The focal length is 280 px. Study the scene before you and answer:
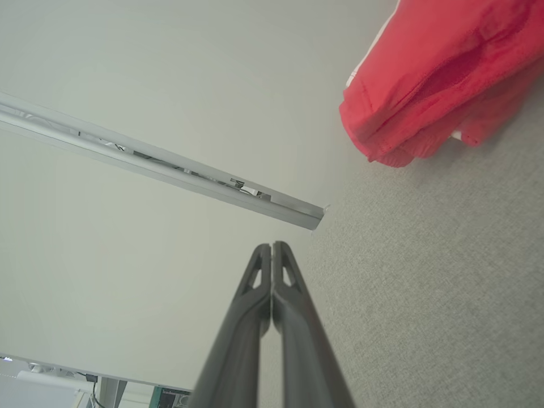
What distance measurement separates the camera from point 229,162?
680 millimetres

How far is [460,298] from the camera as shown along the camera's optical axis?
0.540ft

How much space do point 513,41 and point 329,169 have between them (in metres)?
0.547

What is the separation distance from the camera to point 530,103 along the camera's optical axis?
0.171 m

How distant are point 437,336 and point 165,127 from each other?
24.98 inches

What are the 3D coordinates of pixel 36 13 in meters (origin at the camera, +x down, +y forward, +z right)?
(-0.359, 0.526, -0.443)

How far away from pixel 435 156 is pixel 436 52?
9.6 centimetres

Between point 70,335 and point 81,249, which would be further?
point 70,335

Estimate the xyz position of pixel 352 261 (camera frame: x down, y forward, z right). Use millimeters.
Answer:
(61, 292, 85)

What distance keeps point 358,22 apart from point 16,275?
1.140m

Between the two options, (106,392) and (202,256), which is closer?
(202,256)

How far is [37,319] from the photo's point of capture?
92.1 centimetres

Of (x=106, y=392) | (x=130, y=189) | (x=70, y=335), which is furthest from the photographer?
(x=106, y=392)

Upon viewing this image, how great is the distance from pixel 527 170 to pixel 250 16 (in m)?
0.534

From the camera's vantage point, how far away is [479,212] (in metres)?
0.176

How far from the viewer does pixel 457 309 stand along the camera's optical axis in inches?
6.43

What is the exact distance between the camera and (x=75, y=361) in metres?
1.045

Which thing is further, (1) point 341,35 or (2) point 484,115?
(1) point 341,35

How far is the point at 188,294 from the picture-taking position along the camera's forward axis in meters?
0.879

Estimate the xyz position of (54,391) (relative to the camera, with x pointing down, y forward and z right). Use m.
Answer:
(1.013, 1.383, -1.184)

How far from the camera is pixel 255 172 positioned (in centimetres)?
69.6

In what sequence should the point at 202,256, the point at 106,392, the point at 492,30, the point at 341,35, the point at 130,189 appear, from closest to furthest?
the point at 492,30, the point at 341,35, the point at 130,189, the point at 202,256, the point at 106,392

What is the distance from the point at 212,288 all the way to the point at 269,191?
0.381m
